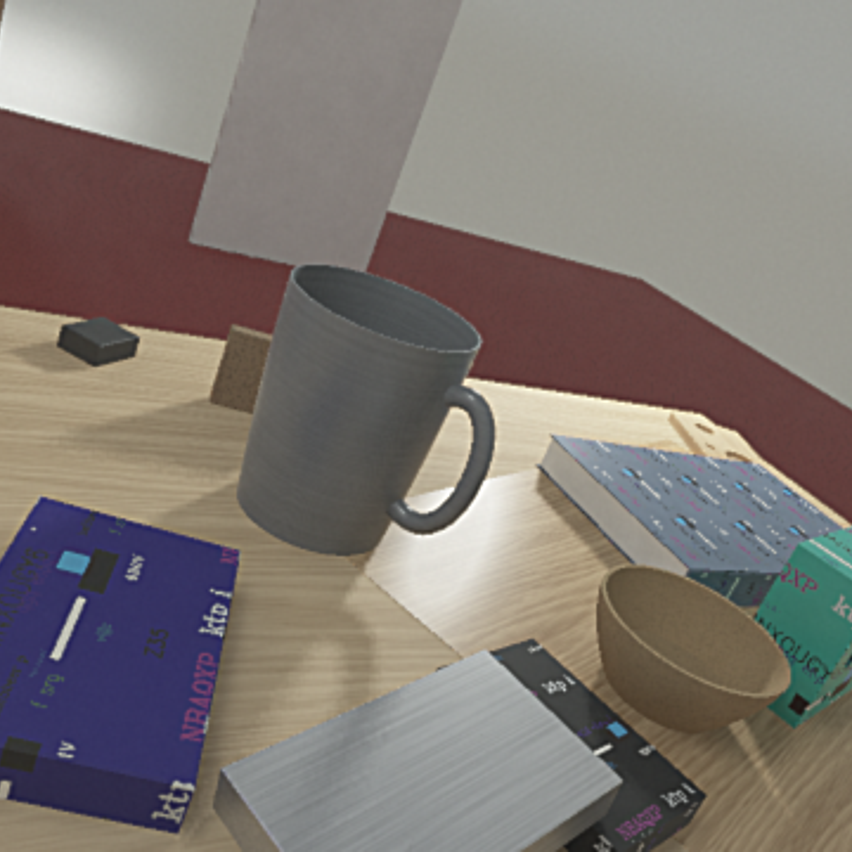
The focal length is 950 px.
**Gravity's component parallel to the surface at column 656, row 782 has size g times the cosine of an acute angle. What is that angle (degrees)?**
~90 deg

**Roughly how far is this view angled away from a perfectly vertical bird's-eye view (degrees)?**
~69 deg

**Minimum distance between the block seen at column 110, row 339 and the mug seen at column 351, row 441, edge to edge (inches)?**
~4.2 inches

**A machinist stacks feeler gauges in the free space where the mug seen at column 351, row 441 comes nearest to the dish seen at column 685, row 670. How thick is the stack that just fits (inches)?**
~2.6 inches

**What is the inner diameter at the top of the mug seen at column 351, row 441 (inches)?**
~3.3 inches

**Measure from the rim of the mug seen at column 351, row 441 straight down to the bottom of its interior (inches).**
~4.0 inches

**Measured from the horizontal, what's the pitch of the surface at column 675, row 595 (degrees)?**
~72 deg

